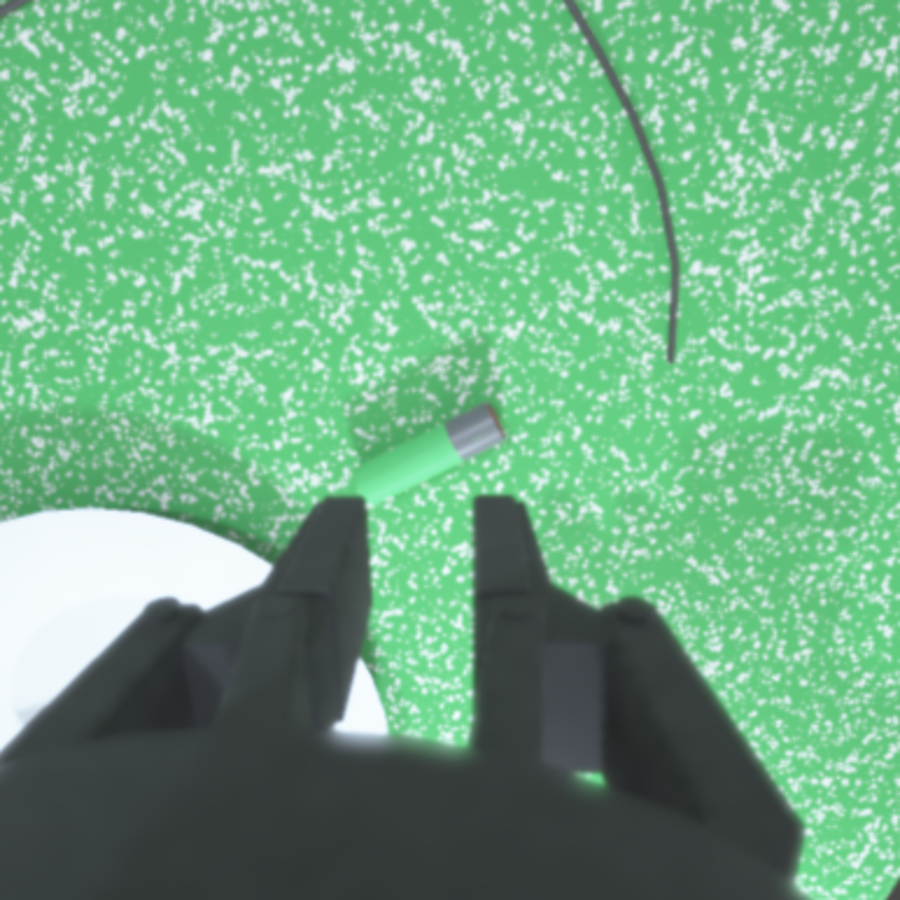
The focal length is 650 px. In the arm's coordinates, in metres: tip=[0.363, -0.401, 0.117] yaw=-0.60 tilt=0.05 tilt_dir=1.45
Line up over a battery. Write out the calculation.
Battery: at (427, 453)
Going straight down, the gripper lands at: (457, 370)
Offset right in the picture ≈ -0.012 m
Offset up in the picture ≈ -0.031 m
Picture right, in the arm's axes = (cos(yaw), sin(yaw)) = (cos(-0.60), sin(-0.60)) = (0.825, -0.565)
Picture up, in the arm's axes = (-sin(yaw), cos(yaw)) = (0.565, 0.825)
Move = offset right · picture right + offset up · picture up = -0.012 · (0.825, -0.565) + (-0.031) · (0.565, 0.825) = (-0.027, -0.019) m
New position = tip + move = (0.363, -0.401) + (-0.027, -0.019) = (0.336, -0.420) m
Distance to move = √((-0.027)² + (-0.019)²) = 0.033 m
Already lined up (within 0.02 m)? 0.033 ≥ 0.02, so no
